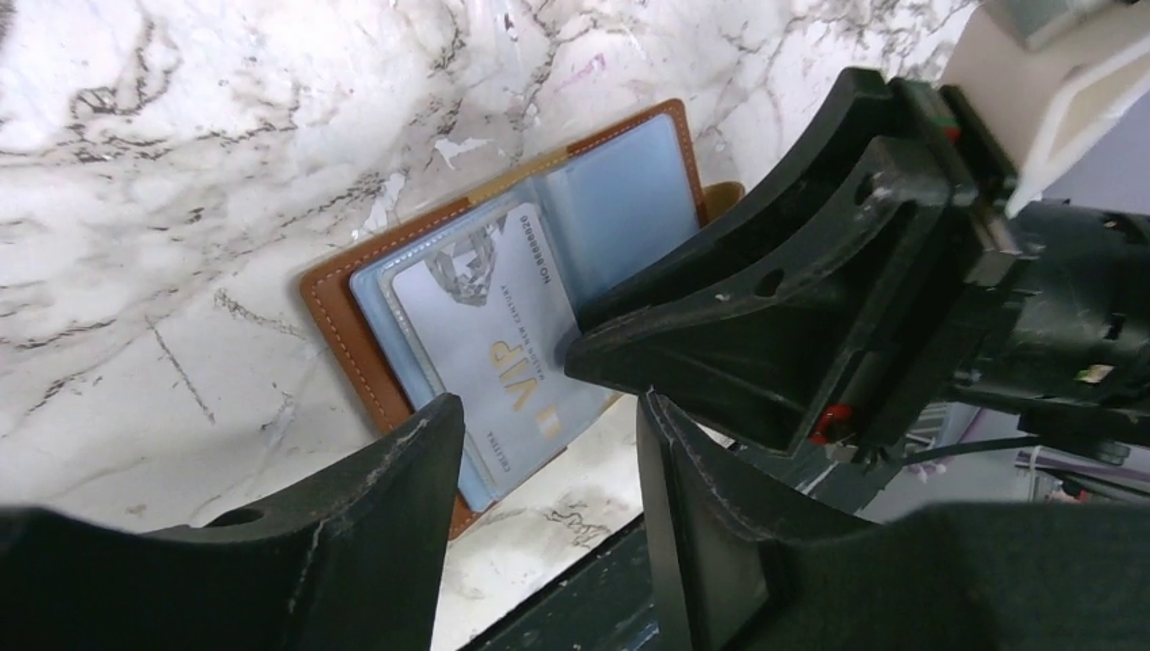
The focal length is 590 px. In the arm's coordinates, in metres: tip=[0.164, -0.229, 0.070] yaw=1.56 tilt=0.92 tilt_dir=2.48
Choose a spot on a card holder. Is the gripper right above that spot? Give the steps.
Card holder: at (568, 179)
Where the gripper would land: (458, 369)
Gap right in the image ~ 0.045 m
Gap up in the image ~ 0.060 m
Image right, in the arm's axes = (cos(yaw), sin(yaw)) = (cos(1.56), sin(1.56)) = (0.011, 1.000)
Image up, in the arm's axes = (-sin(yaw), cos(yaw)) = (-1.000, 0.011)
Move = gap right * image right + gap up * image up = 0.045 * (0.011, 1.000) + 0.060 * (-1.000, 0.011) = (-0.060, 0.046) m
Target = tip + move = (0.164, -0.229) + (-0.060, 0.046) = (0.104, -0.183) m
Distance to move = sqrt((-0.060)**2 + 0.046**2) = 0.076 m
Lined up (within 0.02 m)? 0.076 >= 0.02, so no
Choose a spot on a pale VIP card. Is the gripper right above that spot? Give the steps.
Pale VIP card: at (480, 297)
Where the gripper would land: (458, 369)
Gap right in the image ~ 0.009 m
Gap up in the image ~ 0.022 m
Image right, in the arm's axes = (cos(yaw), sin(yaw)) = (cos(1.56), sin(1.56)) = (0.011, 1.000)
Image up, in the arm's axes = (-sin(yaw), cos(yaw)) = (-1.000, 0.011)
Move = gap right * image right + gap up * image up = 0.009 * (0.011, 1.000) + 0.022 * (-1.000, 0.011) = (-0.022, 0.009) m
Target = tip + move = (0.164, -0.229) + (-0.022, 0.009) = (0.142, -0.220) m
Distance to move = sqrt((-0.022)**2 + 0.009**2) = 0.024 m
Lined up (within 0.02 m)? 0.024 >= 0.02, so no
